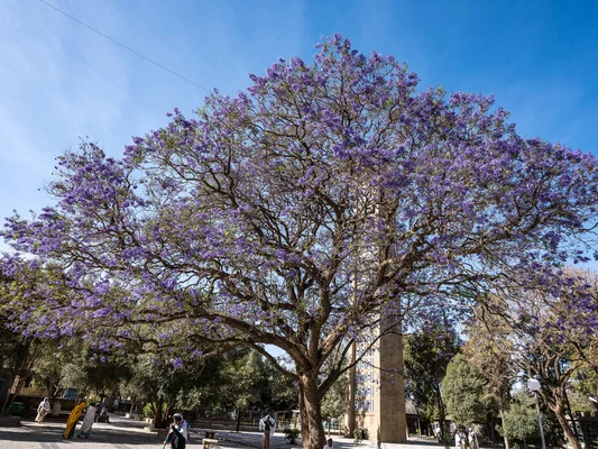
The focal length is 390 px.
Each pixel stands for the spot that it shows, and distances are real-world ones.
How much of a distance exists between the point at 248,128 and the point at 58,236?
16.8 ft

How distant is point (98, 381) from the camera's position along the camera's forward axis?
25209mm

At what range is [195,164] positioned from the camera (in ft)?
32.8

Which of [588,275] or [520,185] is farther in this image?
[588,275]

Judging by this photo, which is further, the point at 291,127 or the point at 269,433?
the point at 269,433

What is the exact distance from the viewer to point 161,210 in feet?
32.7

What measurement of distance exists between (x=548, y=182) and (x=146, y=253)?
914cm

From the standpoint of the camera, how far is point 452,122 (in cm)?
933

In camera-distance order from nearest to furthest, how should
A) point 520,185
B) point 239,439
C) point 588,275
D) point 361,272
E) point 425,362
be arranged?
point 520,185, point 361,272, point 588,275, point 239,439, point 425,362

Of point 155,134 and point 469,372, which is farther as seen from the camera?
point 469,372

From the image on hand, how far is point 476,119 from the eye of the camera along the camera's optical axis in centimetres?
926

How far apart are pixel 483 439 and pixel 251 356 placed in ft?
88.5

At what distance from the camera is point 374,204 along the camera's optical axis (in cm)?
927

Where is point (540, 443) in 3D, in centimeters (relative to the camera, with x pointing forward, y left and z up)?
(3416, -2177, -1978)

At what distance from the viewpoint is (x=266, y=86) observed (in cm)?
980

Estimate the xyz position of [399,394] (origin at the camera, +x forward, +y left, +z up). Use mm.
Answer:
(33637, -8865, -14889)

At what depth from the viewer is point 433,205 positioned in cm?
847

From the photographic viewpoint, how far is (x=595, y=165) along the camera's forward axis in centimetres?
826

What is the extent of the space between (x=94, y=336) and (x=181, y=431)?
3.34 metres

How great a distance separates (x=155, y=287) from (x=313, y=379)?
4532mm

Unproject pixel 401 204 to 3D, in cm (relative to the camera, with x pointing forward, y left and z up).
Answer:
(904, -241, 46)

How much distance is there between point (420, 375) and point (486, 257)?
3618cm

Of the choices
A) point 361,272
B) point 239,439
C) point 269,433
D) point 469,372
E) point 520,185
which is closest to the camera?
point 520,185
